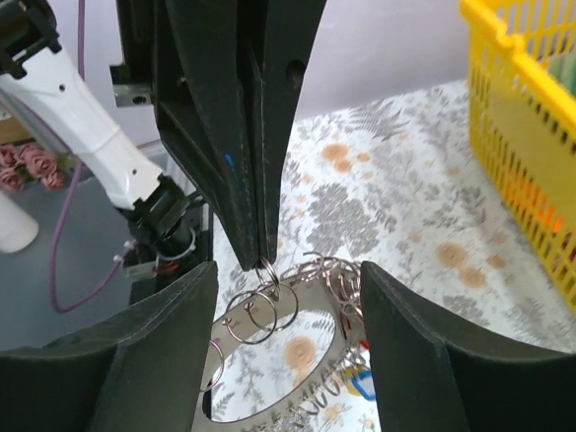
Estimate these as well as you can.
nearer the camera? pixel <457, 200> or pixel <346, 156>
pixel <457, 200>
What's the camera depth reading for pixel <151, 201> in cm?
51.1
Which is closer to the camera if you compare pixel <205, 140> and pixel <456, 99>?
pixel <205, 140>
From where this photo was taken, how far away is pixel <186, 324> in cm?
10.4
What depth does the camera see pixel <396, 271> at in cm?
51.9
